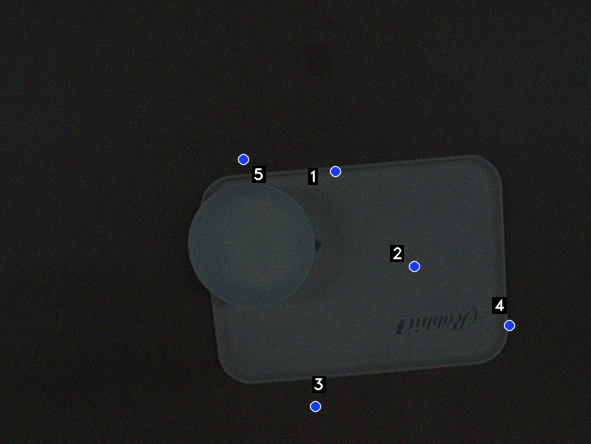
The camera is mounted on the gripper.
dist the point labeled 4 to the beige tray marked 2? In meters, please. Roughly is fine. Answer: I'd say 0.12 metres.
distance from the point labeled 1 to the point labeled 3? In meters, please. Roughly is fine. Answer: Roughly 0.25 metres.
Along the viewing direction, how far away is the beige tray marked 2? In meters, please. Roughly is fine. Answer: Depth: 0.61 metres.
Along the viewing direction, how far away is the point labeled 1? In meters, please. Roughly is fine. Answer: Maybe 0.60 metres.
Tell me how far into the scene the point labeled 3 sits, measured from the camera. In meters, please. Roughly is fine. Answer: I'd say 0.63 metres.
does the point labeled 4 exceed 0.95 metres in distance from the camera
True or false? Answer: False.
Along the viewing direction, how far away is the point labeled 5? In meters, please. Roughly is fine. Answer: Estimated at 0.61 metres.
